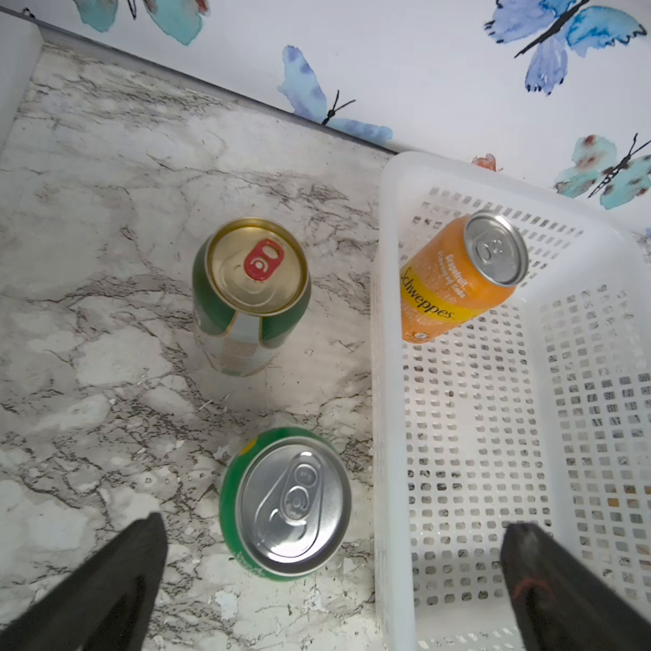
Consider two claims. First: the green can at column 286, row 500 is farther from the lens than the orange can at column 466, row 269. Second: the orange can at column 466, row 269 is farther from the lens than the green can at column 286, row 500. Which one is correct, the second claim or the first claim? the second claim
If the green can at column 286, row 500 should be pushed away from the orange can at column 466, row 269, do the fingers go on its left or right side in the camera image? right
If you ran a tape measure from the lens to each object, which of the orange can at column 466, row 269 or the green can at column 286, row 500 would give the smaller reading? the green can
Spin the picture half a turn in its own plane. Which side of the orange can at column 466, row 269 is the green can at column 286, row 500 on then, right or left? right
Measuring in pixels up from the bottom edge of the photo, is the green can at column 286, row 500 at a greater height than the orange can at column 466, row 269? no
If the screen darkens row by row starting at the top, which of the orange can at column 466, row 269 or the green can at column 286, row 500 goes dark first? the orange can
